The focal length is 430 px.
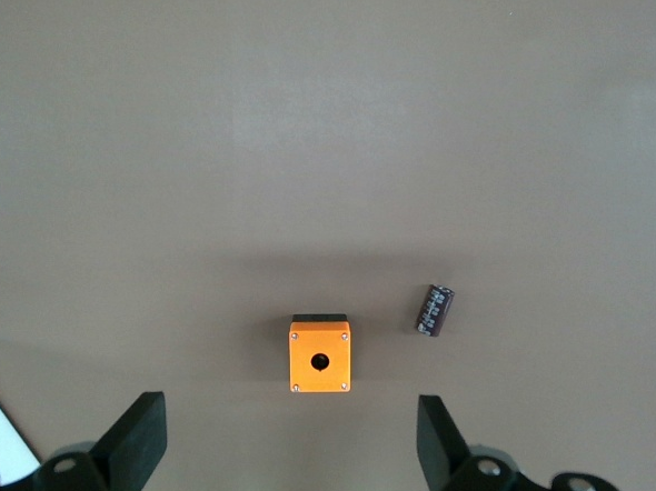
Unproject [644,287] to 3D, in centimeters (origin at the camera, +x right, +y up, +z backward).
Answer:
(41.5, -5.5, -56.2)

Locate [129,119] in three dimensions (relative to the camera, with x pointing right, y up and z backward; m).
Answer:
(-0.238, 0.152, -0.513)

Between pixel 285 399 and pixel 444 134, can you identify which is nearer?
pixel 444 134

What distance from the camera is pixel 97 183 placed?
525 millimetres

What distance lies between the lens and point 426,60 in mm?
509

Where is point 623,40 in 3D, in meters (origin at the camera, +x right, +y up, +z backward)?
(0.349, 0.243, -0.510)

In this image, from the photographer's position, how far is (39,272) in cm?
54.2

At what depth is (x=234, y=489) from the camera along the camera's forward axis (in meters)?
0.600

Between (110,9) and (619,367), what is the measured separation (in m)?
0.787

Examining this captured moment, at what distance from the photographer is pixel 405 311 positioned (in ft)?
1.840

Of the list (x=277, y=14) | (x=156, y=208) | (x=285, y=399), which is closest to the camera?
(x=277, y=14)

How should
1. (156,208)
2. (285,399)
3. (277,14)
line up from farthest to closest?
(285,399), (156,208), (277,14)

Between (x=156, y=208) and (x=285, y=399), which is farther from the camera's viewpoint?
(x=285, y=399)

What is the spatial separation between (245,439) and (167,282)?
0.241m

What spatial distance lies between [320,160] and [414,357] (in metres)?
0.285

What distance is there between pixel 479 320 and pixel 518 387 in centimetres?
11.3

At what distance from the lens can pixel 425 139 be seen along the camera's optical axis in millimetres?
525

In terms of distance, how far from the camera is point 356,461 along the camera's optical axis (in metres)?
0.596

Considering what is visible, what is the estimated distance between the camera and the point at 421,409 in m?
0.140

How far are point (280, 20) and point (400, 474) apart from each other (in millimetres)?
615

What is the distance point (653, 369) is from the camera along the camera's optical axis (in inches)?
22.90

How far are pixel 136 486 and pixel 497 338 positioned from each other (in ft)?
1.739
